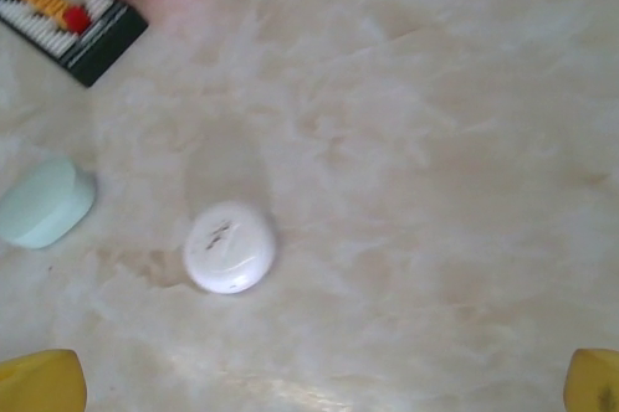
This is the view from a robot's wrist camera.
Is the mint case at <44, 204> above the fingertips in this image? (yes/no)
Yes.
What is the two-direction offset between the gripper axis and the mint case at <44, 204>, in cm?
Move 16.2 cm left and 5.8 cm down.
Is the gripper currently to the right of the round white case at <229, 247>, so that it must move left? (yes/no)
yes
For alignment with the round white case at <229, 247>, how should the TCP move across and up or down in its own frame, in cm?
Move 4.7 cm left and 6.2 cm down.
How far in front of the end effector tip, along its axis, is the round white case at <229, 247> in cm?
Close to 14.3 cm.
